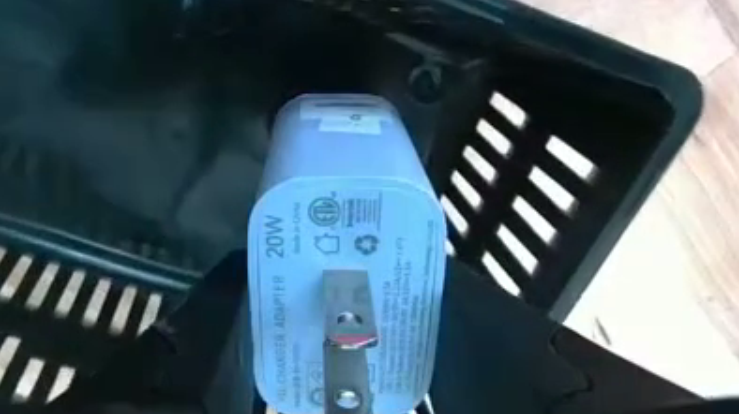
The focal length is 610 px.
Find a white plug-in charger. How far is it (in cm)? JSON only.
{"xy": [347, 287], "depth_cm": 8.6}
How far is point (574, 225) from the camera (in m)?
0.110
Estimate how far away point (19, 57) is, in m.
0.143
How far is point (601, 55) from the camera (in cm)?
9.1
